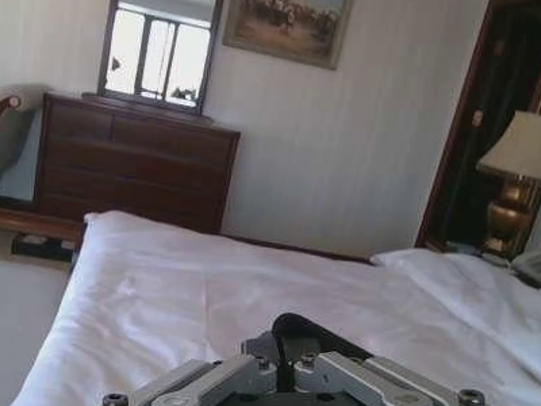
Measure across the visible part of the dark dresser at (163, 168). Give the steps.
Physical size ~ 113.3 cm
Edges: (40, 154), (231, 177)
Size in pixels = sqrt((231 - 40)**2 + (177 - 154)**2) = 192 px
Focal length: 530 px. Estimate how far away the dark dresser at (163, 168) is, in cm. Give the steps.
Depth = focal length * physical size / size in pixels = 530 * 113.3 / 192 = 312.8 cm
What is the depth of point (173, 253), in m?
1.55
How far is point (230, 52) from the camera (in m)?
3.56
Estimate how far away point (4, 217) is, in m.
1.75
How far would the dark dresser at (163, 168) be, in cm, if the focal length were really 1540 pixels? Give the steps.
Depth = focal length * physical size / size in pixels = 1540 * 113.3 / 192 = 908.8 cm
